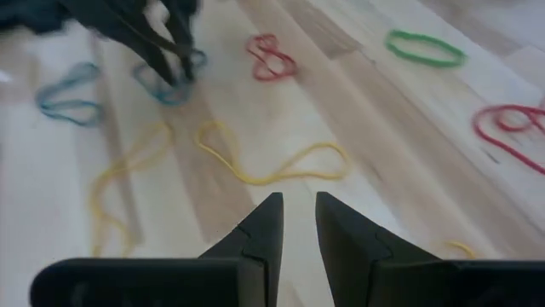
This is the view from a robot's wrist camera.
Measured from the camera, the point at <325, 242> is 9 centimetres away.
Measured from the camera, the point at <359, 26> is 30 centimetres away.
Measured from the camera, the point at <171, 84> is 29 centimetres away.
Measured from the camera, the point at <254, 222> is 8 centimetres away.
